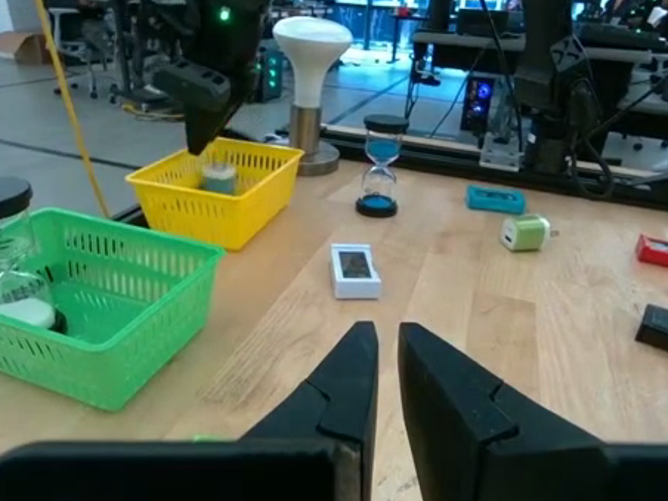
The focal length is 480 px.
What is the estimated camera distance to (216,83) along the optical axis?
15.74 inches

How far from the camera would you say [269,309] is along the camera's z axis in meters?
0.350

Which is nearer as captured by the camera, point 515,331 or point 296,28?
point 515,331

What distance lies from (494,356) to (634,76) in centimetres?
83.8

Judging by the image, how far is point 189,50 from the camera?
0.407 metres

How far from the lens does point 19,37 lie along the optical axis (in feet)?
16.576

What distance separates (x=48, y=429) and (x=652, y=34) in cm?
108.1

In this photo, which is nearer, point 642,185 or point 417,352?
point 417,352

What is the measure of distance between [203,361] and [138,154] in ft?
10.242

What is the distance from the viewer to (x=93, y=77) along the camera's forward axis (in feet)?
13.835

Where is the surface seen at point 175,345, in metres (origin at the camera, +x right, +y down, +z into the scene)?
(-0.096, 0.057, 0.290)

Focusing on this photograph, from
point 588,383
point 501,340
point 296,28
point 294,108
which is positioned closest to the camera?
point 588,383

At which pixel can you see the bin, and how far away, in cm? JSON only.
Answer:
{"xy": [216, 172], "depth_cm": 49.9}

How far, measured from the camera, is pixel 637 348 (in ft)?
1.083

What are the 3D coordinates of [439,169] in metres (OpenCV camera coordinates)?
(0.141, -0.108, 0.637)

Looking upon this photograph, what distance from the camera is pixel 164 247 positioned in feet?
1.047

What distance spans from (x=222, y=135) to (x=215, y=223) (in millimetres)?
268

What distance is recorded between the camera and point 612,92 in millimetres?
890
